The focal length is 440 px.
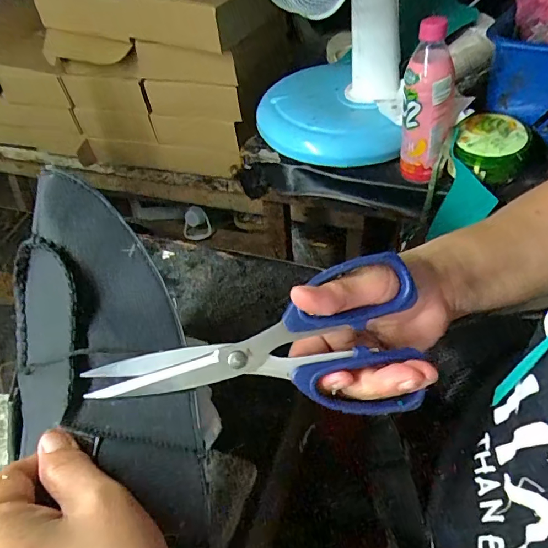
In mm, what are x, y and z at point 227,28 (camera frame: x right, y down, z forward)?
(-78, -410, 737)

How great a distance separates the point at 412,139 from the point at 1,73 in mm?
1011

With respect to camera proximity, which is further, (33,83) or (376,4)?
(33,83)

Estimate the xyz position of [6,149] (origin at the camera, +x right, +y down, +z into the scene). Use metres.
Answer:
(-0.789, -0.367, 1.303)

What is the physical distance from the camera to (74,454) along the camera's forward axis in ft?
0.668

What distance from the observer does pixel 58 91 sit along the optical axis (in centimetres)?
102.9

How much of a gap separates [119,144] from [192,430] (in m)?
1.029

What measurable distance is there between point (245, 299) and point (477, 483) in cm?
23.0

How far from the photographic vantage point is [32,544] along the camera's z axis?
15.7cm

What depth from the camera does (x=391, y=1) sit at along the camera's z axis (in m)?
0.629

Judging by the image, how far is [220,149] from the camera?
3.387 ft

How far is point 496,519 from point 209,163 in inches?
37.89

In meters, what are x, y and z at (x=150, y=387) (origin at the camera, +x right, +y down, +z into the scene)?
(-0.068, 0.063, 0.243)

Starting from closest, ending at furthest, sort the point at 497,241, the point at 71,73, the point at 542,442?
the point at 542,442 < the point at 497,241 < the point at 71,73

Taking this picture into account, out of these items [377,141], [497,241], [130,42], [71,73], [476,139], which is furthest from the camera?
[71,73]

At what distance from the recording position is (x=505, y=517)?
0.260 meters

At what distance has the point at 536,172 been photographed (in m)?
0.607

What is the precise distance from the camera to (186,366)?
245 millimetres

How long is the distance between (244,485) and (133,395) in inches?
3.98

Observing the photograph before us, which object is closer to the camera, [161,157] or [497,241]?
[497,241]

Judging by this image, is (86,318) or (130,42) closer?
(86,318)

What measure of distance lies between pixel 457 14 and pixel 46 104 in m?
1.366

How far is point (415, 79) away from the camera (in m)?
0.549
